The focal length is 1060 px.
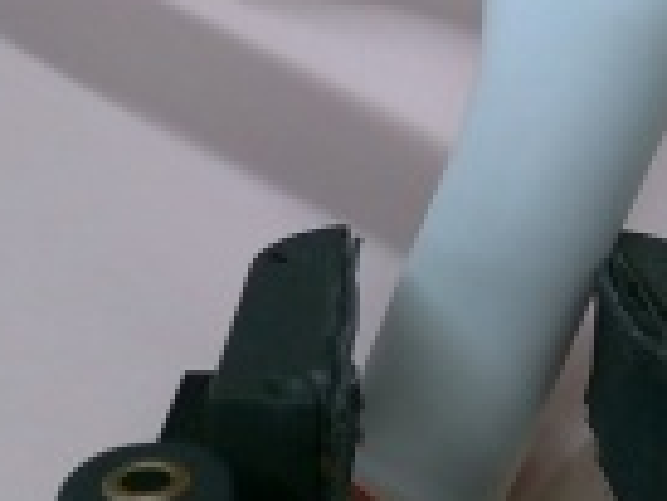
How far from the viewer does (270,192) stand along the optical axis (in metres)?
0.15

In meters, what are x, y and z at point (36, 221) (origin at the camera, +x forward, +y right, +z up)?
(0.162, -0.044, 0.004)

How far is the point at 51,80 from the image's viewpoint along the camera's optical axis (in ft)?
0.60

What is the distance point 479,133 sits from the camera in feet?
0.28

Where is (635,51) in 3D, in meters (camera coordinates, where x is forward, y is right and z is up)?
(0.078, 0.023, 0.015)

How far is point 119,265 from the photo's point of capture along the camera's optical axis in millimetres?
148

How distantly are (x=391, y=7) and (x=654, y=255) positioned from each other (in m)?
0.10

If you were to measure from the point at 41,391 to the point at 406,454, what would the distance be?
0.05m

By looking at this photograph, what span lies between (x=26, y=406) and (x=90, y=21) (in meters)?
0.09

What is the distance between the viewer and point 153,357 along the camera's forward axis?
0.13 meters

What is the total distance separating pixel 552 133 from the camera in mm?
82

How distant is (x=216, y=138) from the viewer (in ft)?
0.55

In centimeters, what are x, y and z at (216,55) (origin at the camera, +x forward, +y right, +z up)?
(17.9, -1.9, 3.3)

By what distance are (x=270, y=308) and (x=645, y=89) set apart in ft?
0.11

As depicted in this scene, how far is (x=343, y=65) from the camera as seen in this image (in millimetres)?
170

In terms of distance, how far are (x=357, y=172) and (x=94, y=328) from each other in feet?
0.14

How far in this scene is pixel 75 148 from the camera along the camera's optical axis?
171 mm
